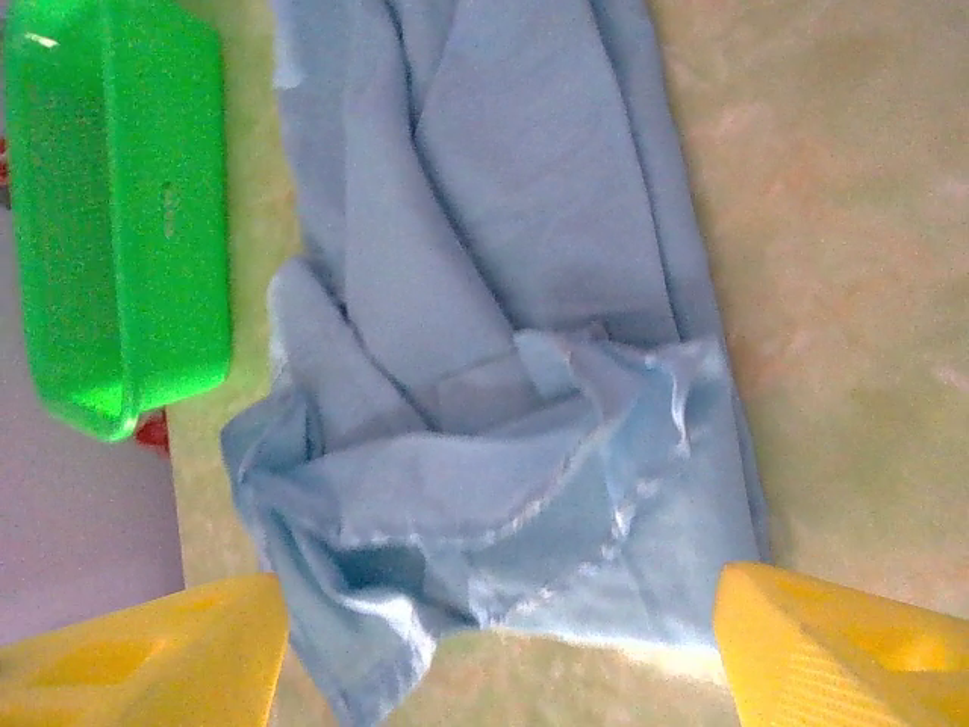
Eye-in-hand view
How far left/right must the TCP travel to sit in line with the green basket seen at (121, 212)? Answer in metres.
Approximately 0.255 m left.
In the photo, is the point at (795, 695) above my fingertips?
No.
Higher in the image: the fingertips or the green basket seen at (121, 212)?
The green basket seen at (121, 212) is higher in the image.
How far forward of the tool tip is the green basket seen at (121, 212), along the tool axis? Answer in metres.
0.340 m or so.
